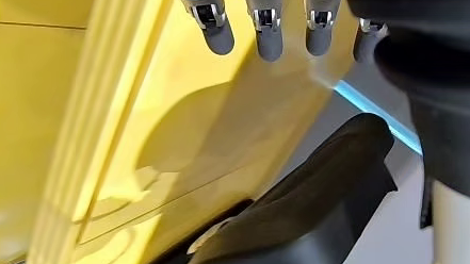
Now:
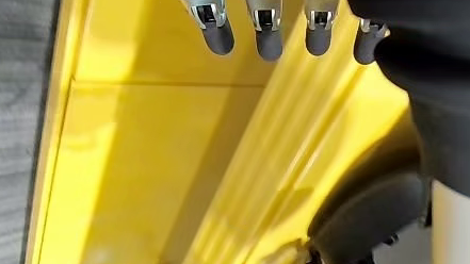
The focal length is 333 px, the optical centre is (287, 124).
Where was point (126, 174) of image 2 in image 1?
[8, 127]
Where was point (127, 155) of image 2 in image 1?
[6, 106]
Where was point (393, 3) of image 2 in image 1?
on the gripper
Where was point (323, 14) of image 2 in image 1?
on the gripper
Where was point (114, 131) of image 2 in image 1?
out of view
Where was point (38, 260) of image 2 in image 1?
out of view
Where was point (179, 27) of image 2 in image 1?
out of view
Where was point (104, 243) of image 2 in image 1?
out of view
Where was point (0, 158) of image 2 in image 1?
out of view
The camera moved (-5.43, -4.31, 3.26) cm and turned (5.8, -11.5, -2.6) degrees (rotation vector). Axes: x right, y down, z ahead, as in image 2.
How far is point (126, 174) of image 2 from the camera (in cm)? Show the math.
Same point in image 1: (8, 127)
Lens distortion: small
With the camera's turn undone = (8, 127) rotated by (-5.8, 11.5, 2.6) degrees = (105, 149)
Disparity in y = 149 − 174 = -25 px
Pixels from centre = 149 − 124 = 25 px
Depth = (focal length × move down − pixels from centre × move ahead) / disparity = (333 × (-4.31) − 25 × 3.26) / (-25) = (-1435.23 − 81.5) / (-25) = -1516.73 / (-25) = 60.7 cm
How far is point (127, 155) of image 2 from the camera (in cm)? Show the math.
Same point in image 1: (6, 106)
Lens distortion: small
With the camera's turn undone = (6, 106) rotated by (-5.8, 11.5, 2.6) degrees = (106, 130)
Disparity in y = 130 − 155 = -25 px
Pixels from centre = 130 − 124 = 6 px
Depth = (focal length × move down − pixels from centre × move ahead) / disparity = (333 × (-4.31) − 6 × 3.26) / (-25) = (-1435.23 − 19.56) / (-25) = -1454.79 / (-25) = 58.2 cm
